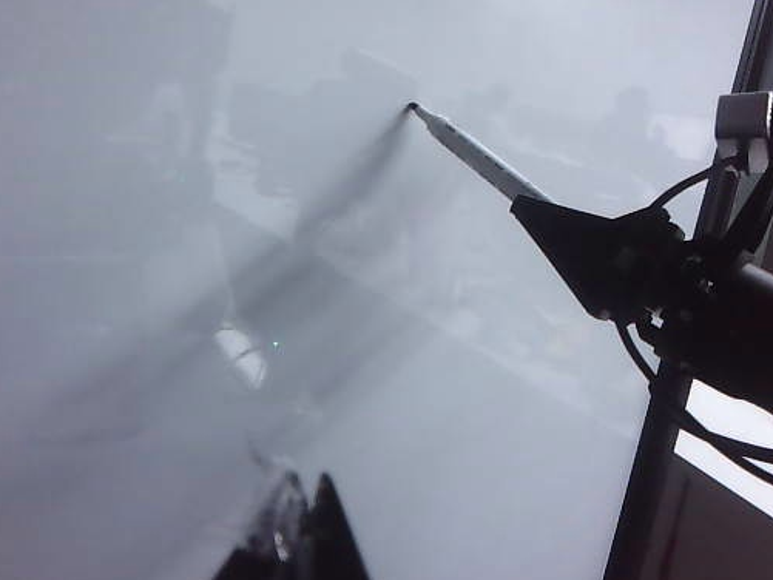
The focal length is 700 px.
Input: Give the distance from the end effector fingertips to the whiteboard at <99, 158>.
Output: Around 271 millimeters
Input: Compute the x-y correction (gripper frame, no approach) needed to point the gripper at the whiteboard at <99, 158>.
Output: 121 millimeters to the left, then 54 millimeters down
